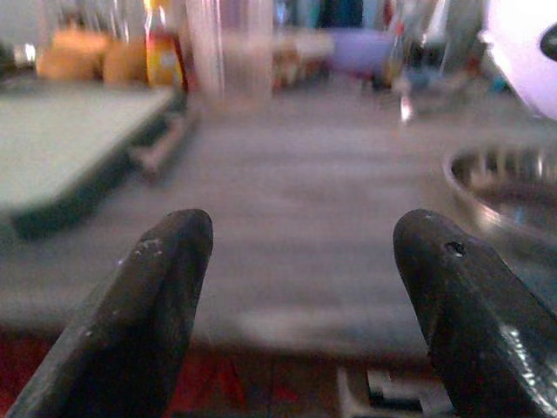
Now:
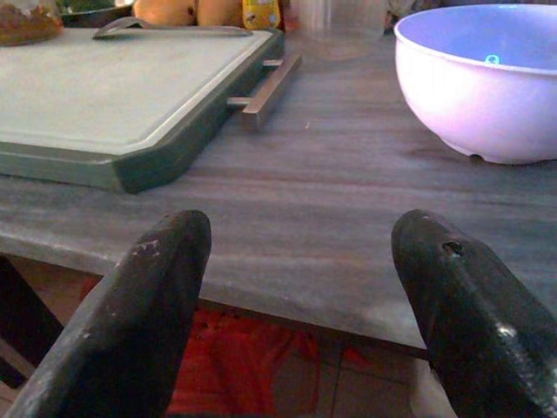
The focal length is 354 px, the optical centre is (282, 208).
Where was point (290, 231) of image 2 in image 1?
hidden
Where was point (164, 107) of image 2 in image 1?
[65, 160]
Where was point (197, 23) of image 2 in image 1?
[102, 79]
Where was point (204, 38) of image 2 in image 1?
[108, 94]
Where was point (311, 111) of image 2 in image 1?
[206, 162]
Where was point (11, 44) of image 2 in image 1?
out of view
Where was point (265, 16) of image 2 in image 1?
[168, 74]
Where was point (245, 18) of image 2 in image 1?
[150, 75]
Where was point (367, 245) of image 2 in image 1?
[245, 273]
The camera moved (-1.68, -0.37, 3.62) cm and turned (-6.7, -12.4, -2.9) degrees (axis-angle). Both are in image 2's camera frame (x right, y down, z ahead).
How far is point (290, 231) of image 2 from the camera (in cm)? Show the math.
In image 1: hidden, so can't triangulate
Depth by eye ≈ 16.3 cm
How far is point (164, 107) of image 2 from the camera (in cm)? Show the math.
In image 1: (65, 160)
Lens distortion: small
With the camera's turn undone = (65, 160) rotated by (6.7, 12.4, 2.9) degrees = (159, 115)
Shift in y = 115 − 107 = 8 px, too small to triangulate
Depth by eye ≈ 22.9 cm
